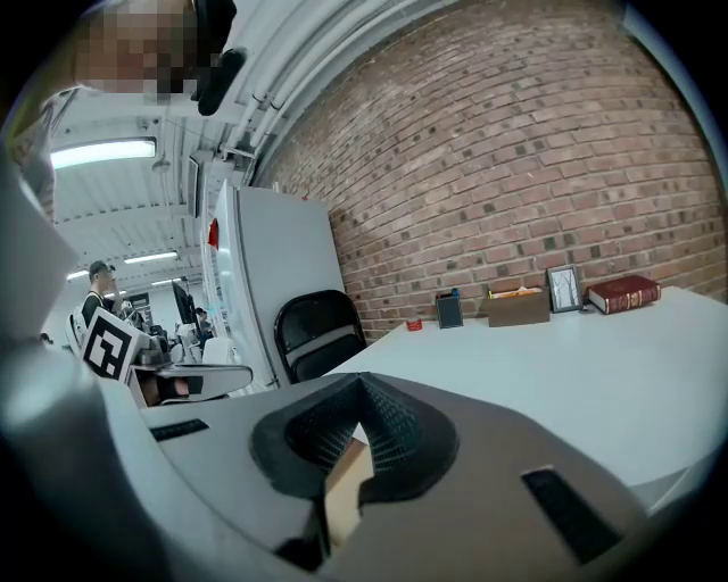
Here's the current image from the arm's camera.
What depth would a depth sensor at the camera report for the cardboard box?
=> approx. 42.8 centimetres
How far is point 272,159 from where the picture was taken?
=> approx. 150.0 centimetres
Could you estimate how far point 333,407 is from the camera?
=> approx. 7.8 centimetres
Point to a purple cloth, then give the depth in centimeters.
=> This photo doesn't show any purple cloth.
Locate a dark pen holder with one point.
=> 448,307
